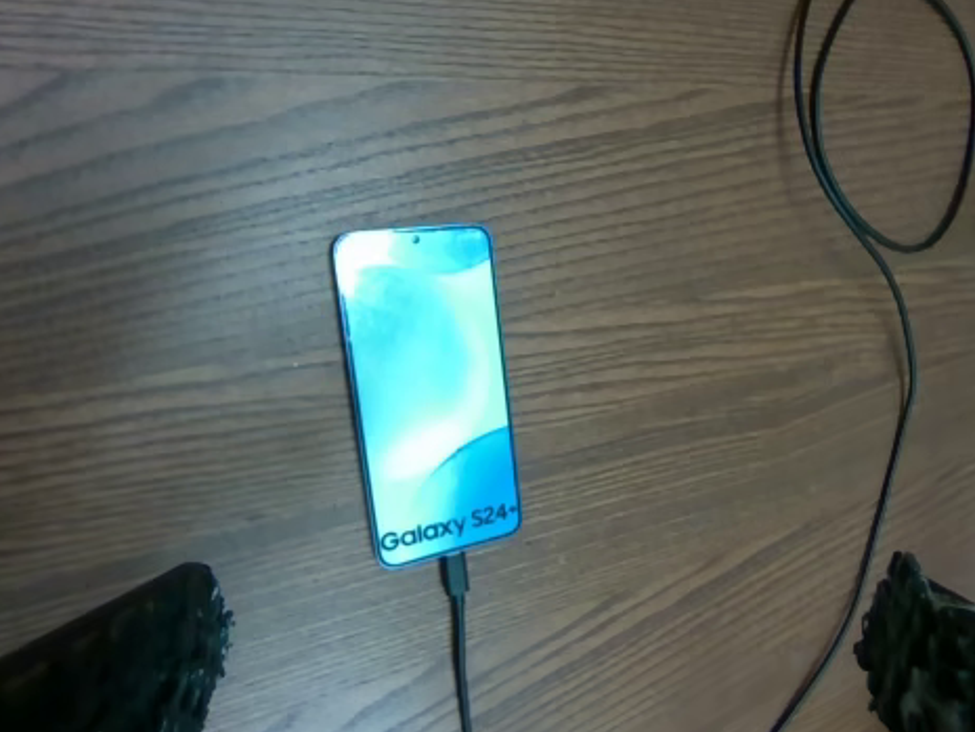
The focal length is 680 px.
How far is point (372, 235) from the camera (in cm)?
30.6
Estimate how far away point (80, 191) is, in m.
0.262
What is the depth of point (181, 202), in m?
0.278
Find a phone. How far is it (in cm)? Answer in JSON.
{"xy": [414, 275], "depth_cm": 31.6}
